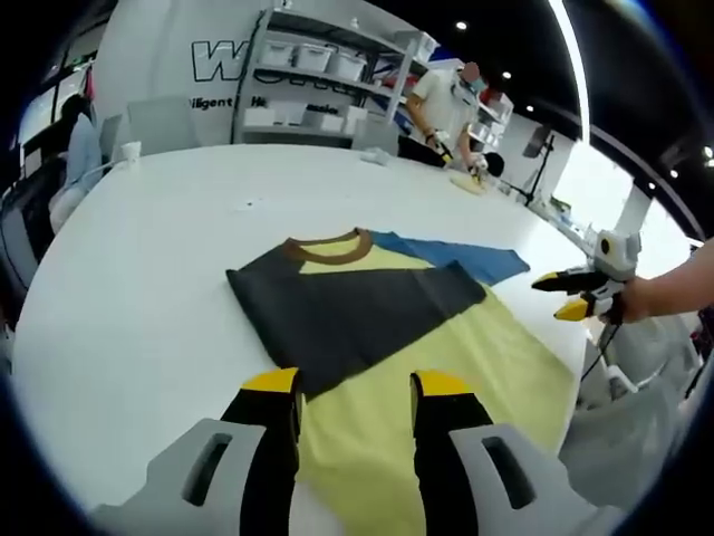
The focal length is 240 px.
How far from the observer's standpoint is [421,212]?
0.567 m

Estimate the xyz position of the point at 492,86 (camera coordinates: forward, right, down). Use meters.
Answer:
(3.214, 2.676, -3.697)

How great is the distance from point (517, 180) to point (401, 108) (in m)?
3.034

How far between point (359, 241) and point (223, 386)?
0.276 m

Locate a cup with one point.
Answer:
(132, 151)

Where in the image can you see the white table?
[145, 246]

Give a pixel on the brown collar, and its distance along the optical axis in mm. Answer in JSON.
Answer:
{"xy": [329, 246], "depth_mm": 335}

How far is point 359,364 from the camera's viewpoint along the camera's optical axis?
7.82 inches

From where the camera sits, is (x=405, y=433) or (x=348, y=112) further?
(x=348, y=112)

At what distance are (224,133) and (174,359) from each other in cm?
255.3

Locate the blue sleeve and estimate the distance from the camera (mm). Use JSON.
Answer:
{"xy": [463, 255], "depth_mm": 440}

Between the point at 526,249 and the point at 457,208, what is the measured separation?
0.869 feet

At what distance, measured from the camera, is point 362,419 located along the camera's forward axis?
0.517 ft

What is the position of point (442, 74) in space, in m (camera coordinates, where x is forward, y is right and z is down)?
(1.051, 0.505, -1.210)

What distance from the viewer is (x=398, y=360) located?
215 mm

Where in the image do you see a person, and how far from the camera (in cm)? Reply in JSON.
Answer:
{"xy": [446, 101], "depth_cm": 113.4}

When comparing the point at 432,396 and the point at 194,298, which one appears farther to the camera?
the point at 194,298

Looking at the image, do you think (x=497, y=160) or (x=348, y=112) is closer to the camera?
(x=497, y=160)

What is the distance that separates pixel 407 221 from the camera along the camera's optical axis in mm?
494

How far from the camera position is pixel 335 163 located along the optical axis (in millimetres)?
754

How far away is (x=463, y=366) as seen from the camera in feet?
0.729

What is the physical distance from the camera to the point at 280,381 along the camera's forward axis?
9.3cm
